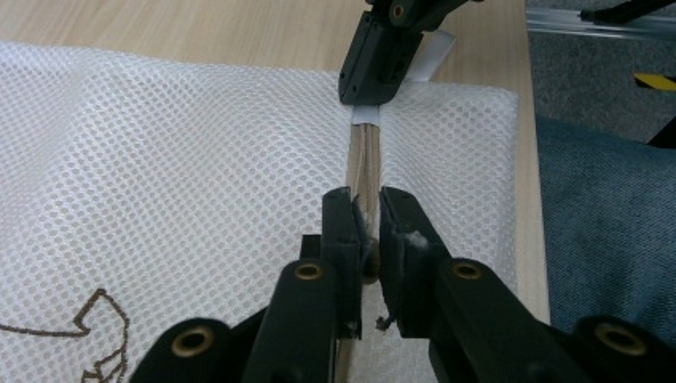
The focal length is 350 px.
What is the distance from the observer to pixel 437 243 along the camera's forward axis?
0.242ft

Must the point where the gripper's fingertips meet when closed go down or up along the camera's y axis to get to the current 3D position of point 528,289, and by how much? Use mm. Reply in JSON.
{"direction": "down", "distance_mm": 32}

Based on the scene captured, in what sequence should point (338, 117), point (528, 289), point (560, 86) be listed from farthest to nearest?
point (560, 86) → point (338, 117) → point (528, 289)

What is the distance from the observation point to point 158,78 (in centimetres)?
18.3

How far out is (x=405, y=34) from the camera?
13.9 centimetres

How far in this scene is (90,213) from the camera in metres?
0.157

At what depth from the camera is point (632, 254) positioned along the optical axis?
18.2 cm

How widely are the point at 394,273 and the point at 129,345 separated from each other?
117mm

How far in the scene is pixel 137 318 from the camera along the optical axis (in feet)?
0.453

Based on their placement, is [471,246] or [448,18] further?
[448,18]

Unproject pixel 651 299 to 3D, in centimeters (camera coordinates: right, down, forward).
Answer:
(16.7, 5.7, 18.4)

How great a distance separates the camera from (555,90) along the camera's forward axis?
969 mm

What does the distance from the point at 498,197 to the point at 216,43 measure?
17.3 cm

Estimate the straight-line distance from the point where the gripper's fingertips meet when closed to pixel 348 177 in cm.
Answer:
4.4

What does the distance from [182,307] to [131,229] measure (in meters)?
0.044

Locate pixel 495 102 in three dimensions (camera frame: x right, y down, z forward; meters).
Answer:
(0.072, -0.041, 0.158)

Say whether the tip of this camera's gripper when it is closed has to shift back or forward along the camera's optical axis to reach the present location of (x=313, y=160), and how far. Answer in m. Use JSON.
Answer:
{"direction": "forward", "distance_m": 0.046}

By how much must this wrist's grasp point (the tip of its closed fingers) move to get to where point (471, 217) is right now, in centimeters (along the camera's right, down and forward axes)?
(4.6, 0.3, 3.0)

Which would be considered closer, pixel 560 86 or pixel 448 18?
pixel 448 18

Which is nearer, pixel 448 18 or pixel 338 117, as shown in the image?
pixel 338 117

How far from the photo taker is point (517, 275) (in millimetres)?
139

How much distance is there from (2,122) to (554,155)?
0.311 metres

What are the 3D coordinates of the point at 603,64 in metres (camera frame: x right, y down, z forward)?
(0.773, -0.370, 1.000)

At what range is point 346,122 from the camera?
0.166 m

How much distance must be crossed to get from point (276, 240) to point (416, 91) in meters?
0.097

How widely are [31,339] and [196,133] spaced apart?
10.7 centimetres

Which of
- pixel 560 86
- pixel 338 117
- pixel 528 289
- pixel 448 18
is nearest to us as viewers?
pixel 528 289
